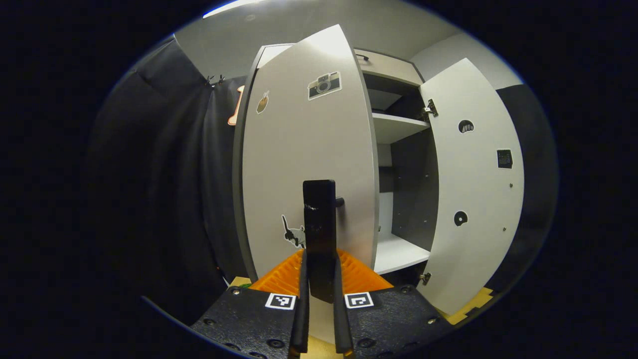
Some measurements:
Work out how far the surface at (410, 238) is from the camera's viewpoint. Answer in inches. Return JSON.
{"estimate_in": 9.2}

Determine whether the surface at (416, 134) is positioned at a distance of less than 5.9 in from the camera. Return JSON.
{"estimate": false}

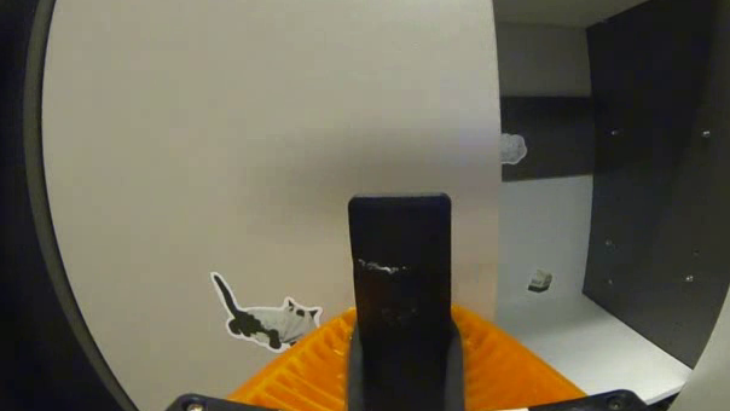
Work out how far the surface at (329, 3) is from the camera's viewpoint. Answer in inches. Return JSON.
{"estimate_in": 4.8}

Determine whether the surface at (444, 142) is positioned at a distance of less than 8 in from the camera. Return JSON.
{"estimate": true}

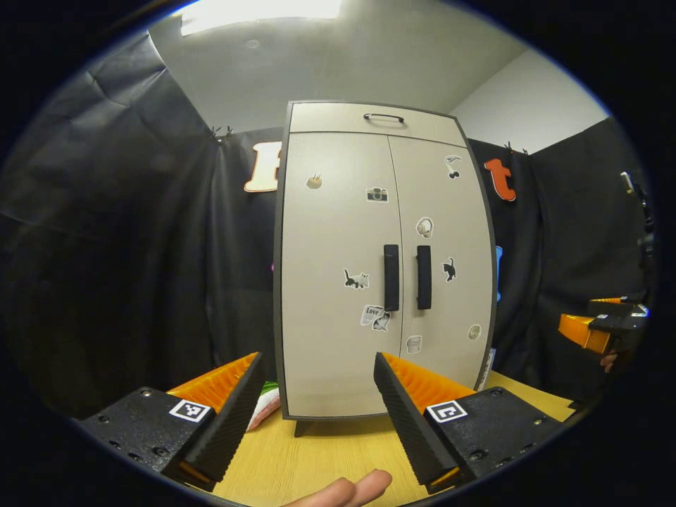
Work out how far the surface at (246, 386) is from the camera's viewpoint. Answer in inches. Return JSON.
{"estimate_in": 3.8}

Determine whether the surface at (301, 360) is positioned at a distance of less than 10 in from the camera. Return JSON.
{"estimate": false}

